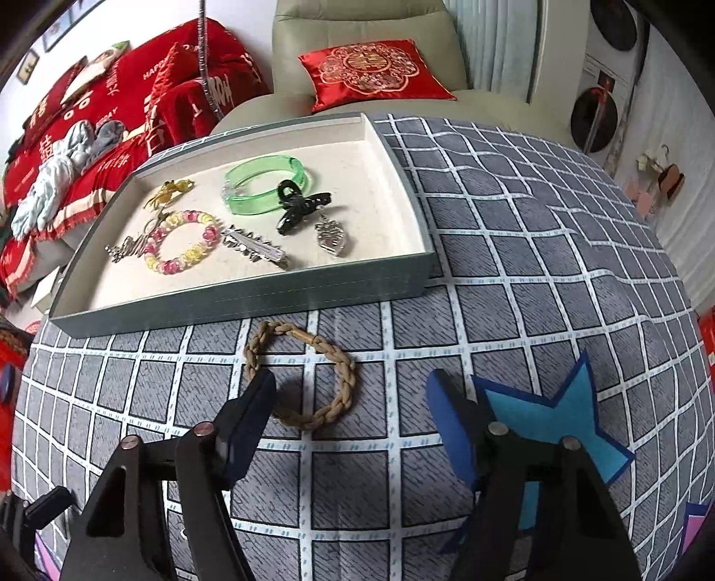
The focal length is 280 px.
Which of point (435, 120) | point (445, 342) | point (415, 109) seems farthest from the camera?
point (415, 109)

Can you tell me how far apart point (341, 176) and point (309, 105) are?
0.674 m

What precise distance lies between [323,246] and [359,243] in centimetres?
2.3

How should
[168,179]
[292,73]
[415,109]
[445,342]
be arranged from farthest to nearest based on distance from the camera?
[292,73] > [415,109] > [168,179] > [445,342]

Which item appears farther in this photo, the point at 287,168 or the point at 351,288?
the point at 287,168

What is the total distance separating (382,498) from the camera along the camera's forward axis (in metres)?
0.096

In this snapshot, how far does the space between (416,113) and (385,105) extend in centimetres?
9.3

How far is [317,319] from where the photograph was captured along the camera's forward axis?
14.5 cm

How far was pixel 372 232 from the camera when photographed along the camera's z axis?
0.578 feet

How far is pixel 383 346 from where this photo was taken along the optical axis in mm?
134

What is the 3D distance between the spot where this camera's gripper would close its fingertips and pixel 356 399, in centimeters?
1.0

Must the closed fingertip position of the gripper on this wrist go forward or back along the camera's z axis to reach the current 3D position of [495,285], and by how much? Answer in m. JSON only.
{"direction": "forward", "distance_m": 0.021}

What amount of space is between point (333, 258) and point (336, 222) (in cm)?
3.3

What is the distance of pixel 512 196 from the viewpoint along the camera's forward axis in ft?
0.630

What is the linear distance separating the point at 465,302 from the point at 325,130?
0.222m

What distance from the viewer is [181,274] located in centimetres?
16.6

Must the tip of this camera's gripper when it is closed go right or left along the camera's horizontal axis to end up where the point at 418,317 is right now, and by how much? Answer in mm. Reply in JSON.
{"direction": "right", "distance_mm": 35}

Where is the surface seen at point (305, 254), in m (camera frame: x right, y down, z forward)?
(-0.027, -0.031, 0.167)

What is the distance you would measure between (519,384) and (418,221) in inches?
3.96

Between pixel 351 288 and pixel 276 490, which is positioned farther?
pixel 351 288

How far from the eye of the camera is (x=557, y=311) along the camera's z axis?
0.449 feet

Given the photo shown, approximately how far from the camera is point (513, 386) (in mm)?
117

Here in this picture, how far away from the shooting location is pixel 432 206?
0.191 meters

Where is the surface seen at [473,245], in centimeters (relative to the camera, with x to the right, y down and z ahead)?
(8.3, -4.0, 16.8)

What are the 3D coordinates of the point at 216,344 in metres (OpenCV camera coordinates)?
(-0.075, 0.022, 0.139)

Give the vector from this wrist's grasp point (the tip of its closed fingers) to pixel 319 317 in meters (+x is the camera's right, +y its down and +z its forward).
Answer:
(-0.017, -0.030, 0.016)

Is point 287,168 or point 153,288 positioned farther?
point 287,168
